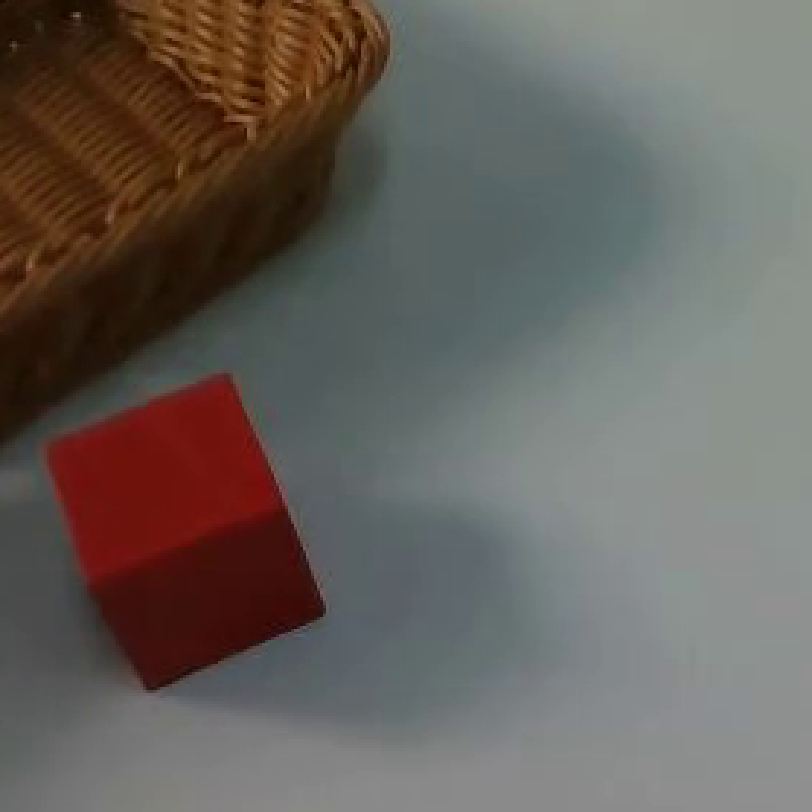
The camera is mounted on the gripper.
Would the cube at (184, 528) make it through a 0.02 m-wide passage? No.
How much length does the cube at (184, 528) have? 0.068 m.
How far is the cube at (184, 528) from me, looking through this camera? 0.415 m.
